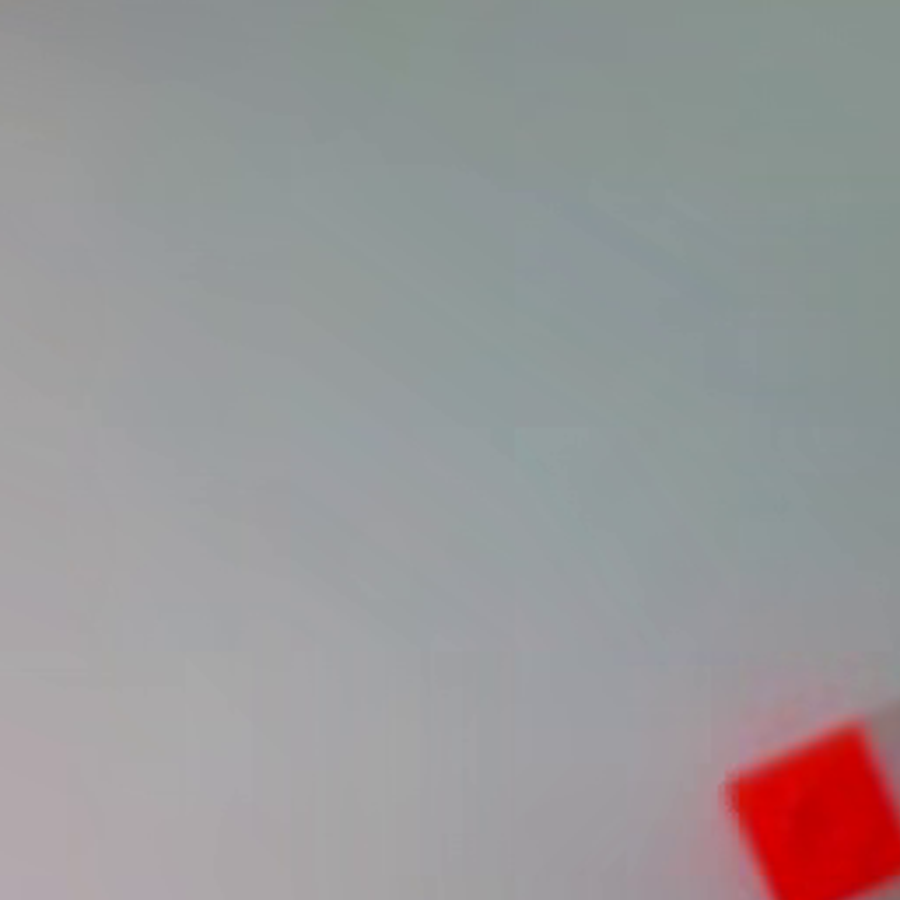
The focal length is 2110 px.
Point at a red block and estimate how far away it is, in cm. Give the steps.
Pixel: (821, 814)
Edge pixels: (791, 754), (854, 895)
Span in pixels = √((854 - 791)² + (895 - 754)²) = 154 px
Actual span ≈ 1.5 cm
Depth = focal length × actual span / span in pixels = 2110 × 1.5 / 154 = 20.6 cm
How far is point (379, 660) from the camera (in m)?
0.227
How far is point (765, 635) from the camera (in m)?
0.229
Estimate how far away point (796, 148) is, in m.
0.242
